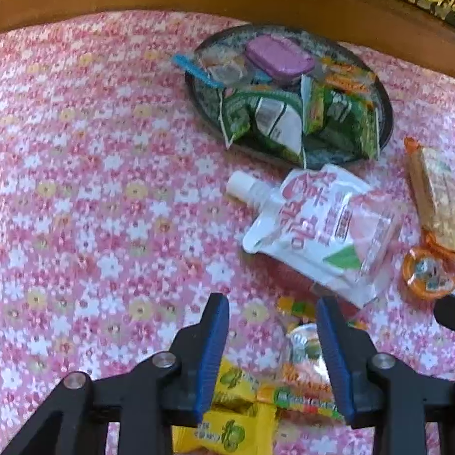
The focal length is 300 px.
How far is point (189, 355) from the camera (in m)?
0.08
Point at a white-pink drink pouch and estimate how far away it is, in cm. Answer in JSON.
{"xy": [323, 227], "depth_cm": 14.9}
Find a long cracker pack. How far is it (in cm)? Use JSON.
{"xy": [439, 194], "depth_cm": 20.3}
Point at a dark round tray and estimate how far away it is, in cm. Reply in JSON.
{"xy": [203, 104], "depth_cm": 20.2}
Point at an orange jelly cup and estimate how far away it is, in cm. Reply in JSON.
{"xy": [429, 273], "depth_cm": 18.1}
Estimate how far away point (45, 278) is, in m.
0.13
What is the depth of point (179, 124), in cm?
19.6
